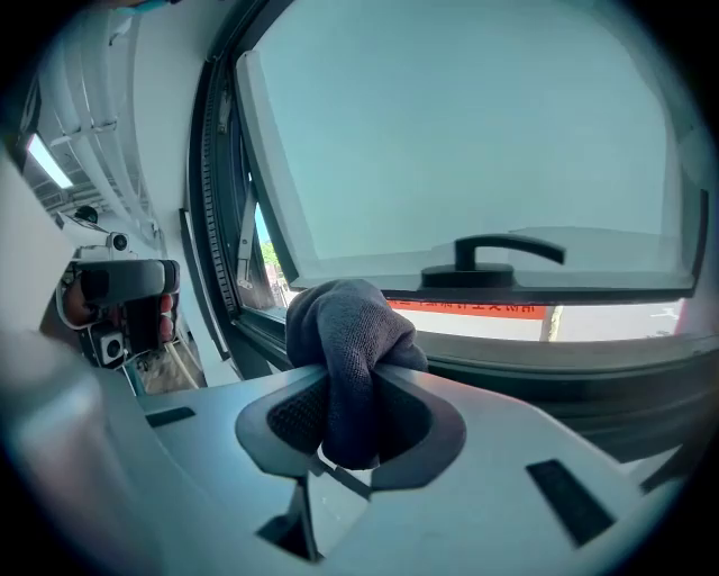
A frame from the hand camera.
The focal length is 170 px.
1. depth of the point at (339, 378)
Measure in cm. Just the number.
8.4
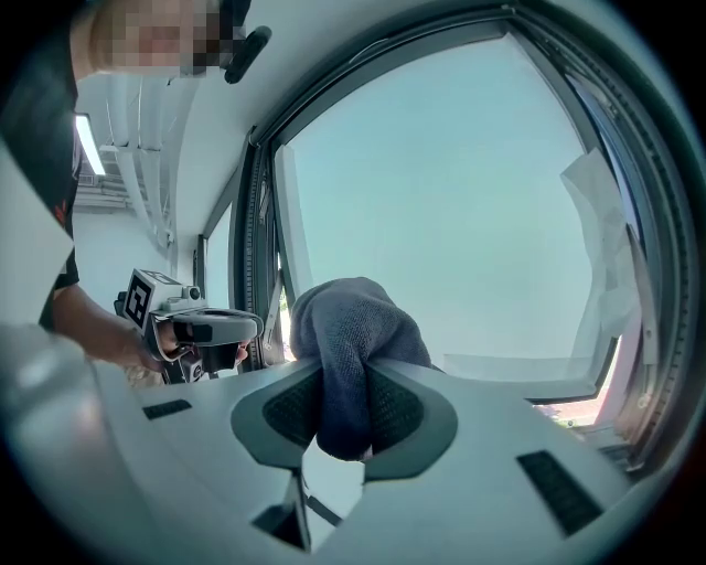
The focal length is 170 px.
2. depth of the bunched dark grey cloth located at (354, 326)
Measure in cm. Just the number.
9.7
